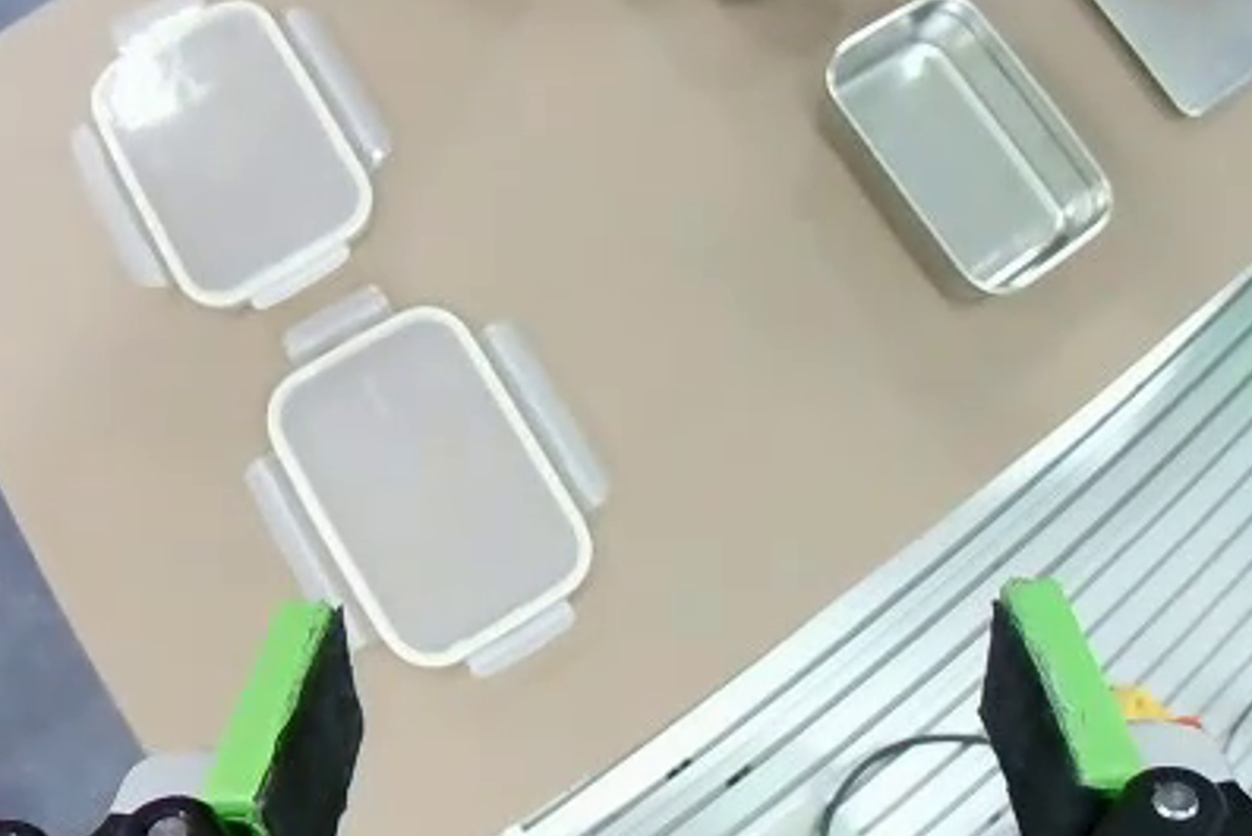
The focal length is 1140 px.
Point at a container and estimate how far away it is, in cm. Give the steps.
Position in the image: (947, 130)
Opposite edges: (870, 26), (1049, 266)
Size in the image = sqrt((1049 - 870)^2 + (266 - 26)^2) = 299 px
Physical size ≈ 19.1 cm
Depth = focal length * physical size / size in the image = 1140 * 19.1 / 299 = 72.8 cm
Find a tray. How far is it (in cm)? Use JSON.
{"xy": [1209, 33], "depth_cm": 80.8}
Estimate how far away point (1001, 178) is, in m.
0.73
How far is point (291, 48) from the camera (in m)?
0.69
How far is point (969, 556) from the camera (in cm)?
81.0
